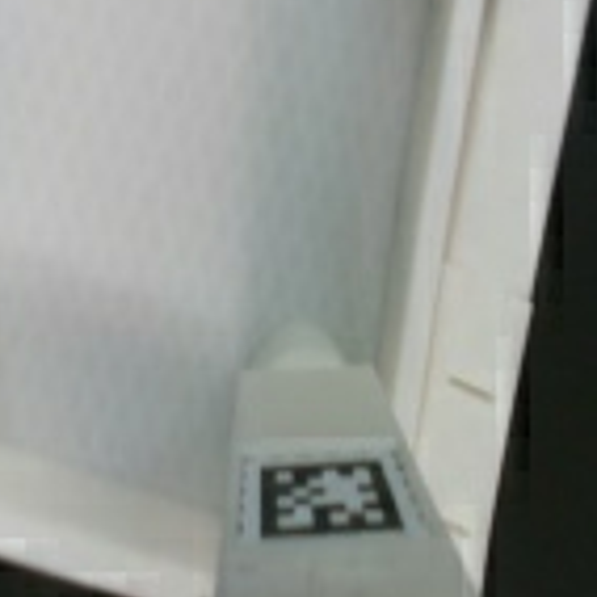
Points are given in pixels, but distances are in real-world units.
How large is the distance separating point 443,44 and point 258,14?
1.92 inches

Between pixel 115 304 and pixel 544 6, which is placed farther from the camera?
pixel 115 304

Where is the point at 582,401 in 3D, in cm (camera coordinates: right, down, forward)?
(8.2, 1.7, 19.1)

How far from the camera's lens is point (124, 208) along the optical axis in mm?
179

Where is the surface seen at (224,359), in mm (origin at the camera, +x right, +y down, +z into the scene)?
(-20, 10, 183)

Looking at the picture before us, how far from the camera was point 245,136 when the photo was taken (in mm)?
179

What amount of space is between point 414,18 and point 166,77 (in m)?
0.067

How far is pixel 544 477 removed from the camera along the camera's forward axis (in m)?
0.192

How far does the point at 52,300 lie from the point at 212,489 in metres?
0.052

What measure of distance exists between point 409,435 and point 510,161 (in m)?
0.044

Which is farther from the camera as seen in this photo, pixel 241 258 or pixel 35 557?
pixel 241 258

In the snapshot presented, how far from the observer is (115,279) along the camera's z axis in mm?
180

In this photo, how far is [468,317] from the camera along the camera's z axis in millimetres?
160

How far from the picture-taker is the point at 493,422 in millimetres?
162

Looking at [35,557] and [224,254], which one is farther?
[224,254]

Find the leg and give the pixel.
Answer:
[338,561]

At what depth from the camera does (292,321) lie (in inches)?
7.22

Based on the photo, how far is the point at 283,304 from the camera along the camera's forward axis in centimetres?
18.3
